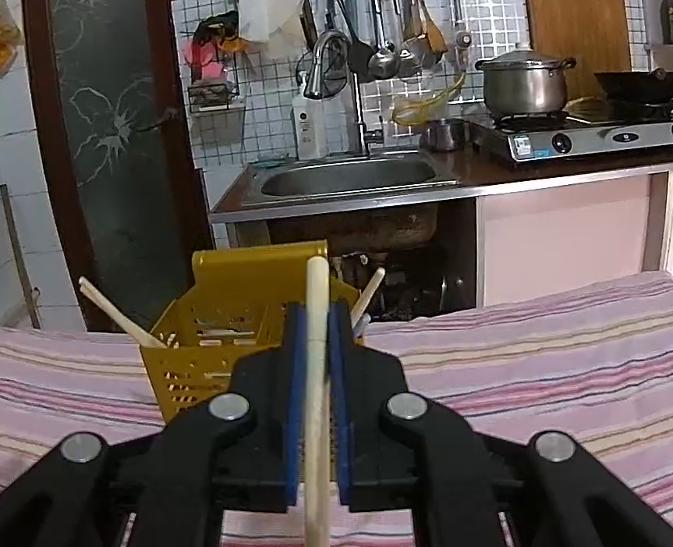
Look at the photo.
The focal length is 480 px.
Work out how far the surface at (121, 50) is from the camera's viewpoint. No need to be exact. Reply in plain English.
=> The surface at (121, 50) appears at a camera distance of 5 feet.
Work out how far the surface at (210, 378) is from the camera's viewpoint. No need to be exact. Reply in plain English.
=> The surface at (210, 378) appears at a camera distance of 1 foot.
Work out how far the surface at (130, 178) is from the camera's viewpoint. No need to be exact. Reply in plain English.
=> The surface at (130, 178) appears at a camera distance of 5 feet.
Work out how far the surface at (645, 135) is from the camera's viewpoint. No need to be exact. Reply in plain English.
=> The surface at (645, 135) appears at a camera distance of 4 feet.
